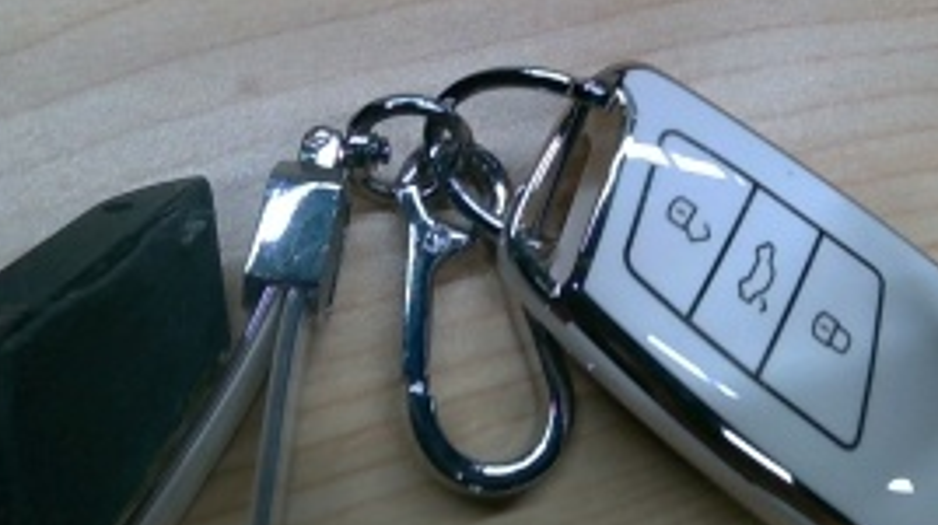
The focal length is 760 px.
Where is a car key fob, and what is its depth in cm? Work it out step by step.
Pixel: (743, 302)
Opposite edges: (672, 447), (855, 203)
Apparent size = √((855 − 672)² + (447 − 203)²) = 305 px
Real size ≈ 3.9 cm
Depth = focal length × real size / apparent size = 760 × 3.9 / 305 = 9.7 cm
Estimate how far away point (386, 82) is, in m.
0.113
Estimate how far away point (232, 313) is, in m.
0.094
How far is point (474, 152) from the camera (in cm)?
10.4
